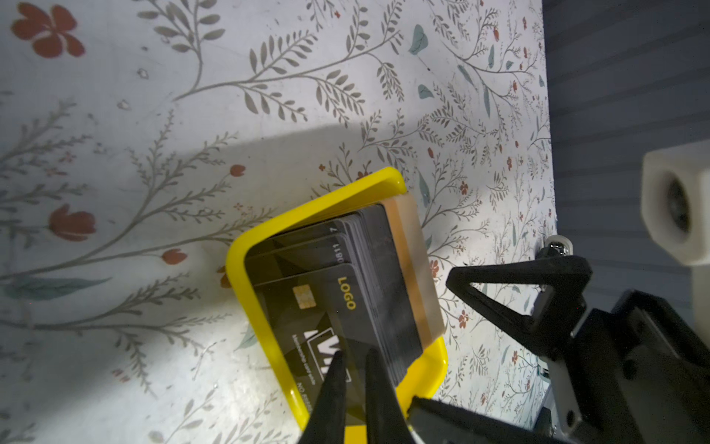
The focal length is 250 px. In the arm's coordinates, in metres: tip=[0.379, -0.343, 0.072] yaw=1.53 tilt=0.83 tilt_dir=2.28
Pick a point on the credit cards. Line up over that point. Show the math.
Credit cards: pixel (326, 305)
Going straight down, the gripper lands at: (309, 339)
Offset right in the picture ≈ 0.003 m
Offset up in the picture ≈ 0.016 m
Picture right, in the arm's axes = (cos(yaw), sin(yaw)) = (cos(1.53), sin(1.53)) = (0.041, 0.999)
Picture up, in the arm's axes = (-sin(yaw), cos(yaw)) = (-0.999, 0.041)
Move = offset right * picture right + offset up * picture up = 0.003 * (0.041, 0.999) + 0.016 * (-0.999, 0.041) = (-0.016, 0.004) m
New position = tip + move = (0.379, -0.343) + (-0.016, 0.004) = (0.363, -0.339) m
Length of the move = sqrt((-0.016)^2 + 0.004^2) = 0.016 m
Lined up to begin with (within 0.02 m)? 0.016 < 0.02, so yes
